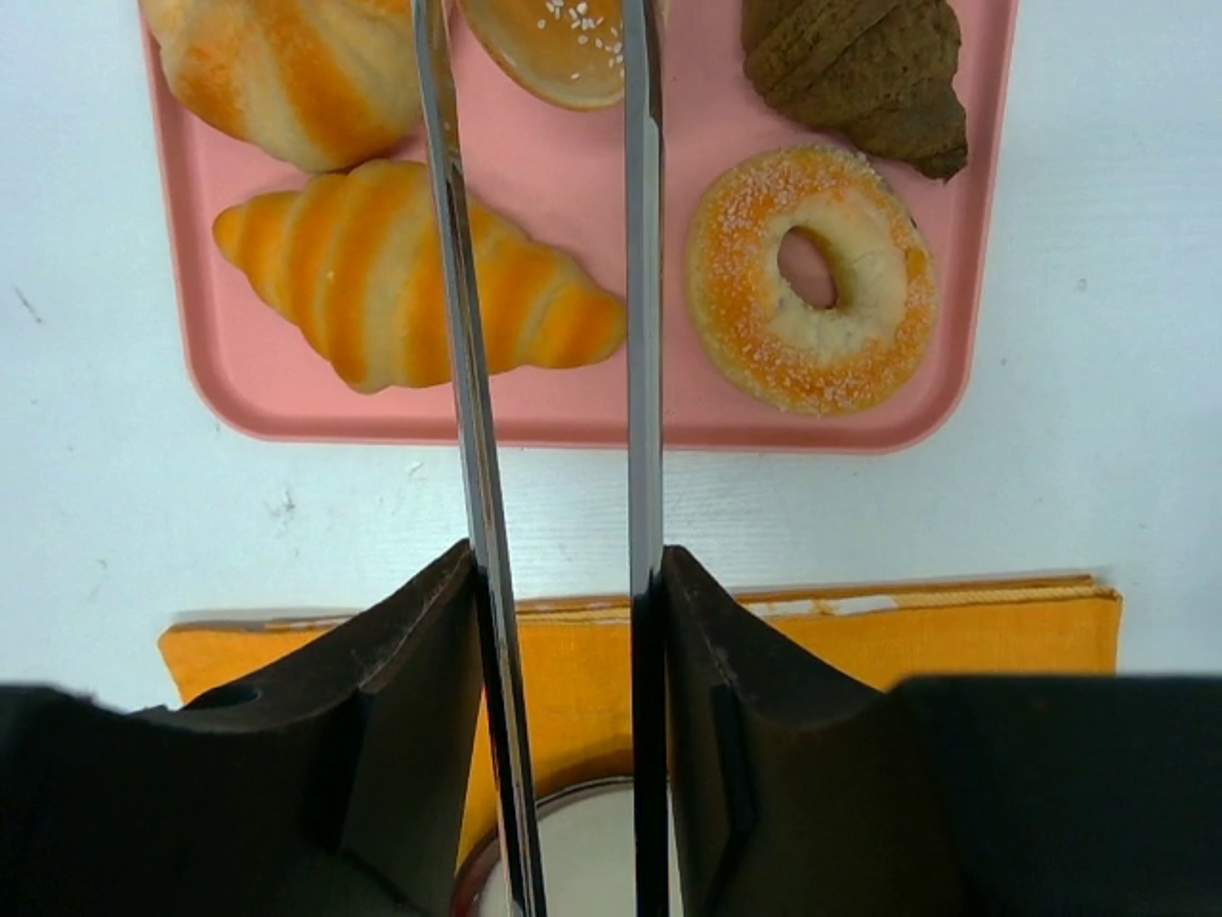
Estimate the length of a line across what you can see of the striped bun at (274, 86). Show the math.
Real size ≈ 8.4 cm
Endpoints: (168, 86), (417, 86)
Size in the image = 417 - 168 = 249 px
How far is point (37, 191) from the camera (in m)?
0.294
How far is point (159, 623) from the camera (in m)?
0.344
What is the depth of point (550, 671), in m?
0.326
